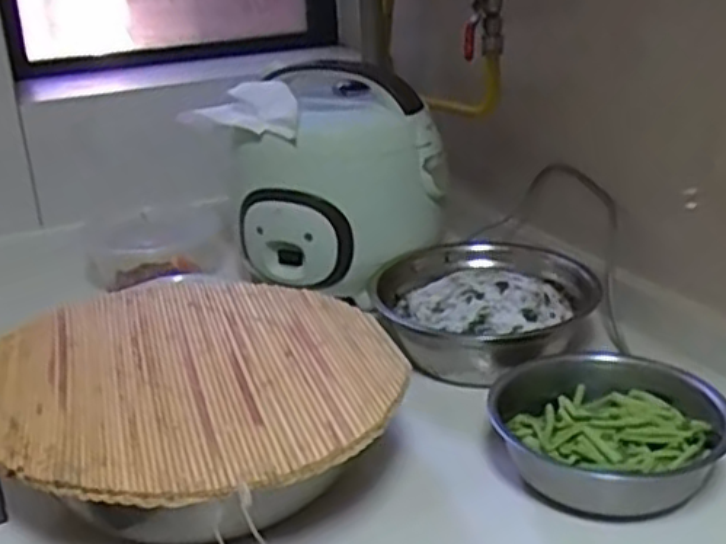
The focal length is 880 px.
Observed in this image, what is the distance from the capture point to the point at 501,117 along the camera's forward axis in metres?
1.04

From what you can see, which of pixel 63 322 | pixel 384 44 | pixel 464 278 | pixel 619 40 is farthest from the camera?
pixel 384 44

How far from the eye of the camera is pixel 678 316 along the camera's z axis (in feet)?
3.17

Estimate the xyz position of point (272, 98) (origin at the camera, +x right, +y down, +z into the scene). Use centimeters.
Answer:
(-10.4, -20.0, 100.9)

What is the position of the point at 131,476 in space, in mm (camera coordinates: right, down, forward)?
(-150, 132, 567)

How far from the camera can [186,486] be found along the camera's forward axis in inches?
21.86

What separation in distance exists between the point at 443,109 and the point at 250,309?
0.36 meters

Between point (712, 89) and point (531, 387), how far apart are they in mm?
583

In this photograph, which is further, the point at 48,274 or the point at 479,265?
the point at 48,274

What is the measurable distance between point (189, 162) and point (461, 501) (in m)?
0.64

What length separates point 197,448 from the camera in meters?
0.60

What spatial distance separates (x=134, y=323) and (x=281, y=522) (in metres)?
0.23

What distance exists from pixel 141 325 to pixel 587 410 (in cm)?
39.2

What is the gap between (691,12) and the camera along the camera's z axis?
1080mm

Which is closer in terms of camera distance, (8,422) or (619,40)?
(8,422)

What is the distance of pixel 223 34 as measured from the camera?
142.1 centimetres

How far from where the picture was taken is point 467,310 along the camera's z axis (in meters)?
0.86

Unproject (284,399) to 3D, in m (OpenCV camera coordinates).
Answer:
(-0.059, 0.096, 0.661)

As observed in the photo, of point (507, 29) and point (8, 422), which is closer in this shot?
point (8, 422)

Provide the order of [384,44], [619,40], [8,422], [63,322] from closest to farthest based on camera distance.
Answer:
[8,422], [63,322], [619,40], [384,44]

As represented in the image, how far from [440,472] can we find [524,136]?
1.626ft

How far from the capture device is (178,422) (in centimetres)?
62.9

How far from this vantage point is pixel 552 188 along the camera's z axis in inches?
42.40
